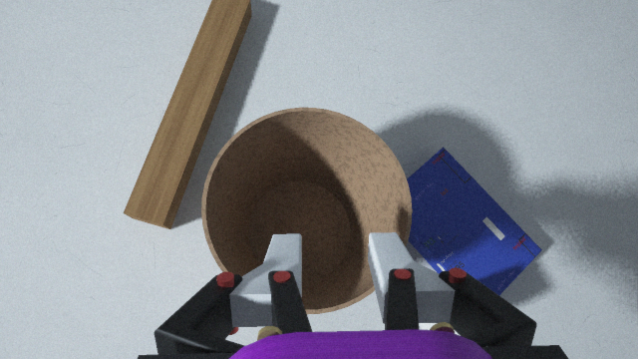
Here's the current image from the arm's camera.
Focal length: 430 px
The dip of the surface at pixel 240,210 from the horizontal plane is 77°.
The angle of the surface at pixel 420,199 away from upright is 90°.
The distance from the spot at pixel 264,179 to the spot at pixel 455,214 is 11.4 cm.
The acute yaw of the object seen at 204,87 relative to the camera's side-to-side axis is 74°.
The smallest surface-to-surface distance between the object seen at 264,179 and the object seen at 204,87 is 3.7 cm.
